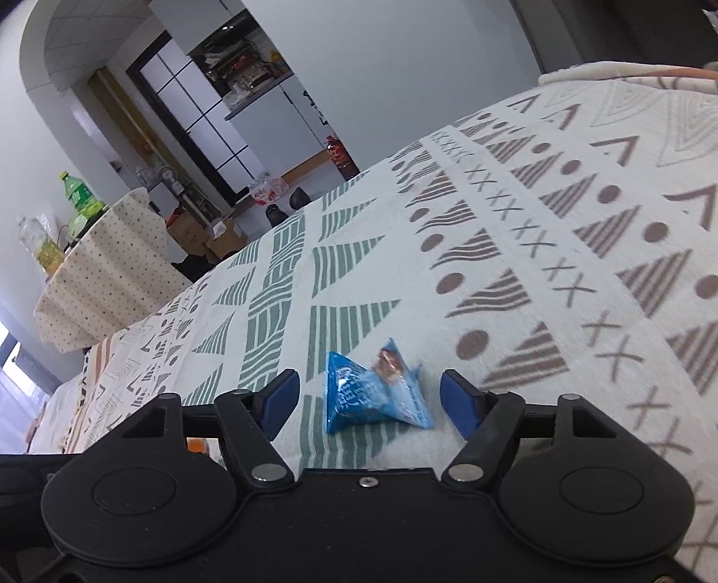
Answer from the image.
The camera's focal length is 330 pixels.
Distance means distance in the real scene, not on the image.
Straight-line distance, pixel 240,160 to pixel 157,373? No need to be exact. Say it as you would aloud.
Two hundred ninety-six centimetres
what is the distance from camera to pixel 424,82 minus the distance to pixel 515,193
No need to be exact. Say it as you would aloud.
Eighty-nine centimetres
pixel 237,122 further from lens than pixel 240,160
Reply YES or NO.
NO
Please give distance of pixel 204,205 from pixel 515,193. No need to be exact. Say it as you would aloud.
Three hundred twenty-five centimetres
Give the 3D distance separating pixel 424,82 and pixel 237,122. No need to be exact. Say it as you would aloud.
One hundred sixty-seven centimetres
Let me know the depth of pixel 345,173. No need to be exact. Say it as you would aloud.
One hundred seventy-one centimetres
